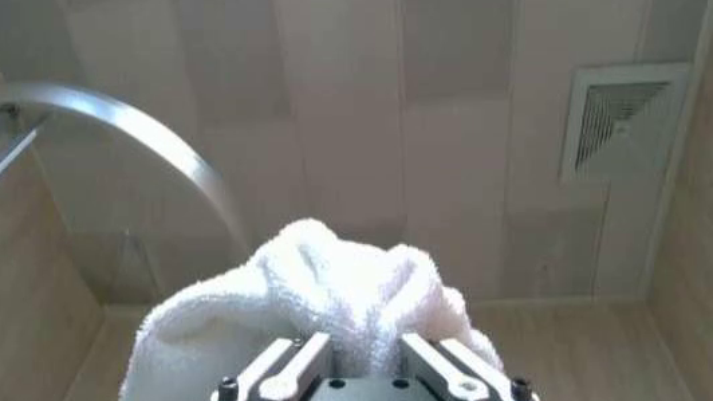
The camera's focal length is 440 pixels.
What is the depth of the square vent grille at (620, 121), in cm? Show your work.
Physical size ≈ 28.9 cm
Opposite edges: (567, 123), (675, 120)
Size in the image = √((675 − 567)² + (123 − 120)²) = 108 px
Distance = focal length × physical size ÷ size in the image = 440 × 28.9 ÷ 108 = 117.7 cm
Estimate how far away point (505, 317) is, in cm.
153.7
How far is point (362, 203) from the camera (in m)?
1.442
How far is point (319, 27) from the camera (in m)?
1.210
